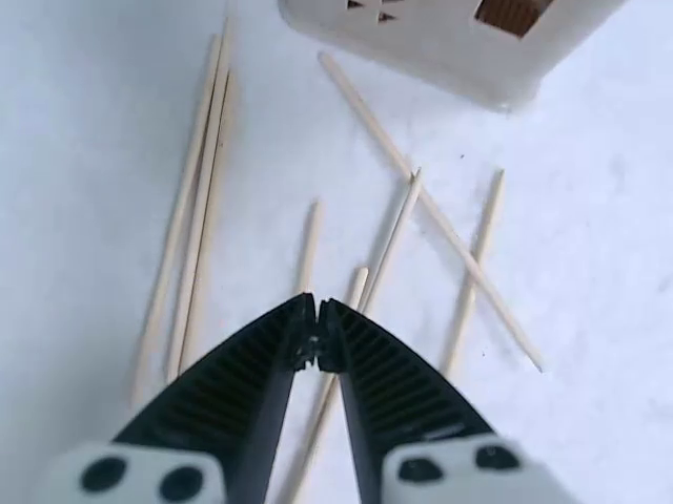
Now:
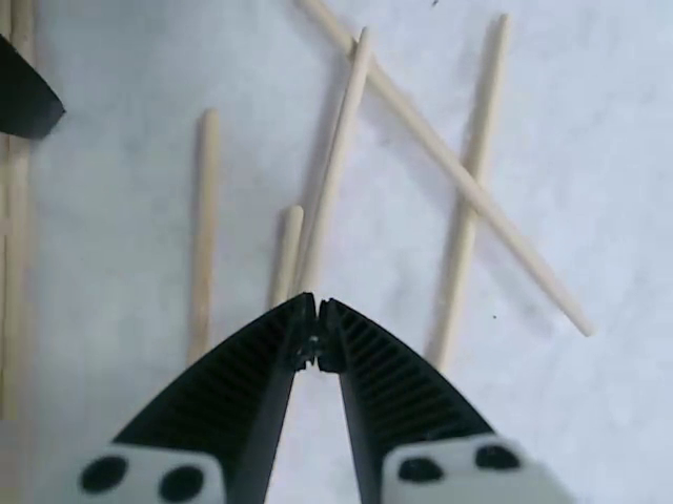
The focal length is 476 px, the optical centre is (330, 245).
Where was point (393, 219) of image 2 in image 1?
[424, 283]
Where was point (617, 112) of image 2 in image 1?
[569, 234]
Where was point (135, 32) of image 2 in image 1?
[279, 151]
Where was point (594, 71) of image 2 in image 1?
[556, 207]
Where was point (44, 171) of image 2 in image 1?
[211, 227]
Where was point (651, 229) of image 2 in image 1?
[587, 309]
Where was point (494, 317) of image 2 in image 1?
[483, 355]
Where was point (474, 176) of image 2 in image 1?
[477, 261]
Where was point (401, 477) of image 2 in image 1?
on the gripper
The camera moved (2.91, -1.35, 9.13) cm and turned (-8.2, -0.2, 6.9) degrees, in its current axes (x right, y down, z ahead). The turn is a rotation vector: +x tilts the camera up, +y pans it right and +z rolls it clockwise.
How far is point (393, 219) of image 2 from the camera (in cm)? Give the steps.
Match in image 1: (424, 283)
Lens distortion: small
Corrected for the turn = (424, 283) rotated by (8.2, 0.2, -6.9) degrees = (426, 203)
Shift in x = 426 - 393 = 33 px
Pixels from centre = 426 - 330 = 96 px
Depth = (focal length * move right - pixels from centre * move ahead) / shift = (476 * 2.91 - 96 * 9.13) / 33 = (1385.16 - 876.48) / 33 = 508.68 / 33 = 15.4 cm
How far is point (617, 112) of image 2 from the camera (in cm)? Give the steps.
Match in image 1: (569, 234)
Lens distortion: small
Corrected for the turn = (569, 234) rotated by (8.2, 0.2, -6.9) degrees = (568, 136)
Shift in x = 568 - 617 = -49 px
Pixels from centre = 568 - 330 = 238 px
Depth = (focal length * move right - pixels from centre * move ahead) / shift = (476 * 2.91 - 238 * 9.13) / (-49) = (1385.16 - 2172.94) / (-49) = -787.78 / (-49) = 16.1 cm
